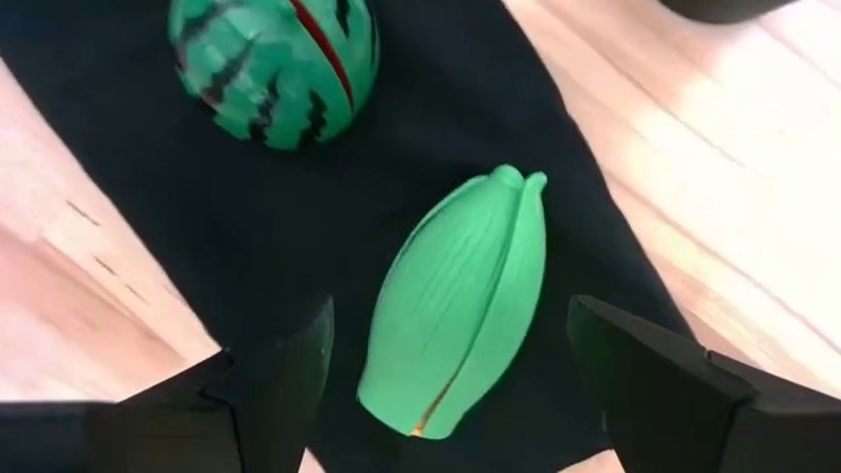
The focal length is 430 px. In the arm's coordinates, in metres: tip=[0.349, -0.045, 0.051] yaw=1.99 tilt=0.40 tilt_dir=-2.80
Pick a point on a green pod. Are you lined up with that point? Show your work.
Green pod: pixel (460, 293)
Where the gripper would land: (450, 304)
Offset right in the picture ~ 0.003 m
Offset up in the picture ~ 0.003 m
Picture right, in the arm's axes = (cos(yaw), sin(yaw)) = (cos(1.99), sin(1.99)) = (-0.407, 0.913)
Picture up, in the arm's axes = (-sin(yaw), cos(yaw)) = (-0.913, -0.407)
Move = offset right * picture right + offset up * picture up = 0.003 * (-0.407, 0.913) + 0.003 * (-0.913, -0.407) = (-0.004, 0.002) m
Target = tip + move = (0.349, -0.045) + (-0.004, 0.002) = (0.345, -0.043) m
Distance to move = sqrt((-0.004)**2 + 0.002**2) = 0.004 m
Lined up (within 0.02 m)? 0.004 < 0.02, so yes
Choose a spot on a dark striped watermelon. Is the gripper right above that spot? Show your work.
Dark striped watermelon: pixel (279, 57)
Where the gripper would land: (450, 304)
Offset right in the picture ~ -0.052 m
Offset up in the picture ~ 0.073 m
Picture right, in the arm's axes = (cos(yaw), sin(yaw)) = (cos(1.99), sin(1.99)) = (-0.407, 0.913)
Picture up, in the arm's axes = (-sin(yaw), cos(yaw)) = (-0.913, -0.407)
Move = offset right * picture right + offset up * picture up = -0.052 * (-0.407, 0.913) + 0.073 * (-0.913, -0.407) = (-0.045, -0.077) m
Target = tip + move = (0.349, -0.045) + (-0.045, -0.077) = (0.304, -0.122) m
Distance to move = sqrt((-0.045)**2 + (-0.077)**2) = 0.089 m
Lined up (within 0.02 m)? 0.089 >= 0.02, so no
